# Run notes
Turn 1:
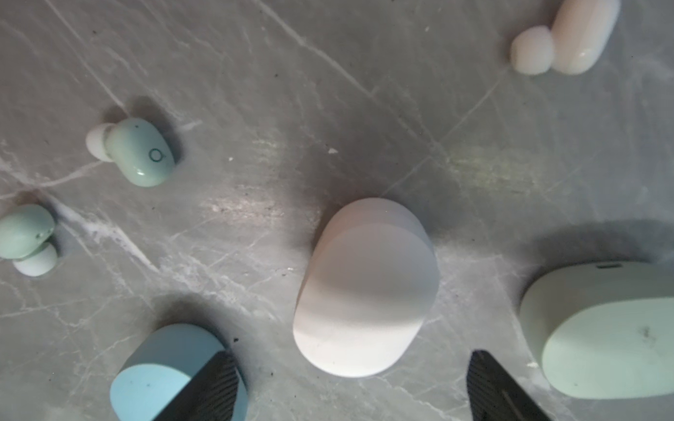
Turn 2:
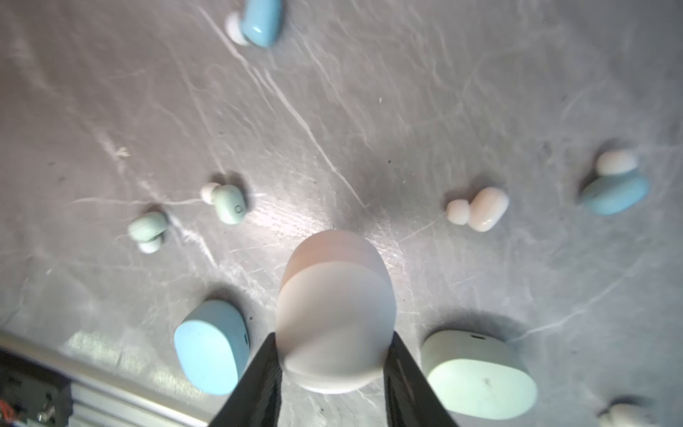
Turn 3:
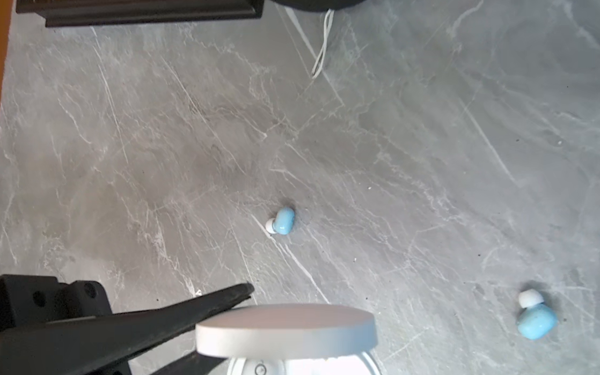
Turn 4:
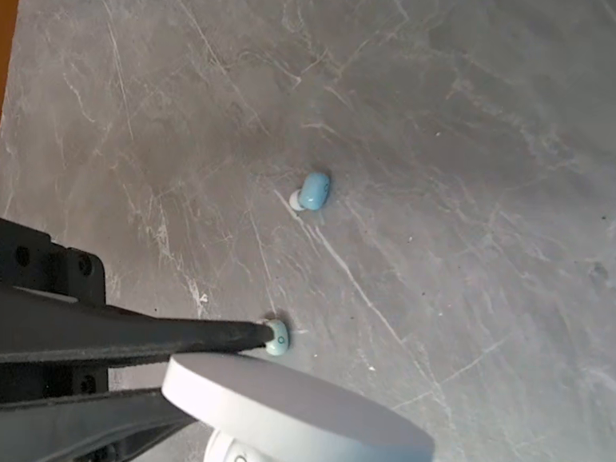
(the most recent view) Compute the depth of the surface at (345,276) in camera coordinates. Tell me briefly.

The depth of the surface at (345,276) is 33.5 centimeters.

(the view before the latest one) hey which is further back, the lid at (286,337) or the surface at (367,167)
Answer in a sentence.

For the lid at (286,337) versus the surface at (367,167), the deeper object is the surface at (367,167).

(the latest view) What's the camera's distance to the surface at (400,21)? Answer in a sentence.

The surface at (400,21) has a depth from the camera of 33.9 centimeters.

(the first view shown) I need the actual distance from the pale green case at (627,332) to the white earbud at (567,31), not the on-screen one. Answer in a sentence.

The actual distance between the pale green case at (627,332) and the white earbud at (567,31) is close to 8.8 centimeters.

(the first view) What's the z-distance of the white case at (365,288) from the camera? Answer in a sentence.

From where the picture was taken, the white case at (365,288) is about 9.9 centimeters away.

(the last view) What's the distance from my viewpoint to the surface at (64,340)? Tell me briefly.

The surface at (64,340) is at a depth of 12.0 centimeters.

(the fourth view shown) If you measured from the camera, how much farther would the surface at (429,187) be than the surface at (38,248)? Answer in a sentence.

With the surface at (38,248) set to zero depth, the surface at (429,187) sits at 15.1 centimeters.

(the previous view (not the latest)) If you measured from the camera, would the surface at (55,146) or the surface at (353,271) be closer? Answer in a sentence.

Between the surface at (353,271) and the surface at (55,146), the nearer to the camera turns out to be the surface at (353,271).

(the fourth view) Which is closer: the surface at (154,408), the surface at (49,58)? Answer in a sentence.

Of the surface at (154,408) and the surface at (49,58), the camera is closer to the surface at (154,408).

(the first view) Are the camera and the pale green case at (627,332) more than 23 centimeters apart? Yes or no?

no

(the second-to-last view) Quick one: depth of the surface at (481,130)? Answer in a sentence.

In camera coordinates, the surface at (481,130) has a depth of 26.2 centimeters.

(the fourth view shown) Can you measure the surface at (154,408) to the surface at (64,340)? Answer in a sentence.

The 3D distance between the surface at (154,408) and the surface at (64,340) comes to 2.8 centimeters.

